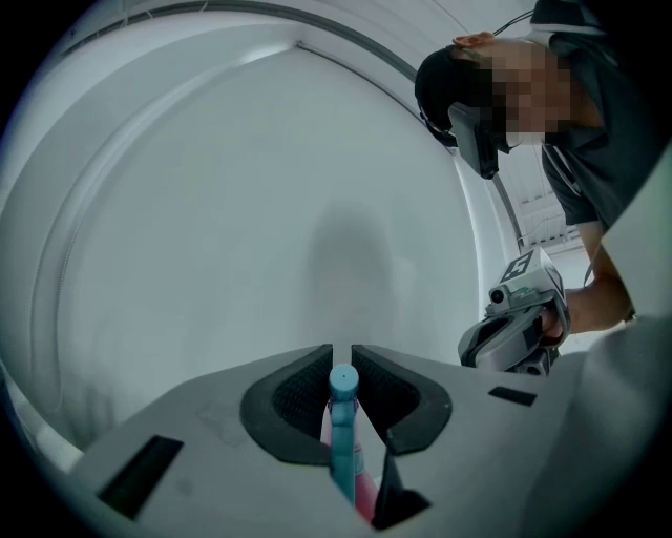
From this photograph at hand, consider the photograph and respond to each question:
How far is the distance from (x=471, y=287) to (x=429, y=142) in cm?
95.6

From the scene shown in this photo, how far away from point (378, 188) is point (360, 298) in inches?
12.77

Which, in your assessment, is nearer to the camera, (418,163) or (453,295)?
(453,295)

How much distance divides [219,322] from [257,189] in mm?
249

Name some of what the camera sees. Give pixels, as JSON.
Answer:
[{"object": "blue nozzle", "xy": [342, 415]}]

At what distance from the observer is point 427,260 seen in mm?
480

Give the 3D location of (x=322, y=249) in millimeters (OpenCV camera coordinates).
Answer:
(-30, -39, 314)

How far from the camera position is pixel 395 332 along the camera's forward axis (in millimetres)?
368

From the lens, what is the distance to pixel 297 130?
34.2cm

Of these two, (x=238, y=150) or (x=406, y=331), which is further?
(x=406, y=331)

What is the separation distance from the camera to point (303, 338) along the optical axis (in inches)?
10.49

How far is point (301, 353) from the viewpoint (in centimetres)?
9.3

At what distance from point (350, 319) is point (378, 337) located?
0.297 ft

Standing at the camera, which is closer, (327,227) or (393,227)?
(327,227)

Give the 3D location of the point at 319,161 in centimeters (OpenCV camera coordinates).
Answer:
(-4.5, -27.1, 35.3)

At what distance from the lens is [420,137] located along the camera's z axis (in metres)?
0.745

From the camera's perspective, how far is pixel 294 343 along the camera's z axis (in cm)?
25.7

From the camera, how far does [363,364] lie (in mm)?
91
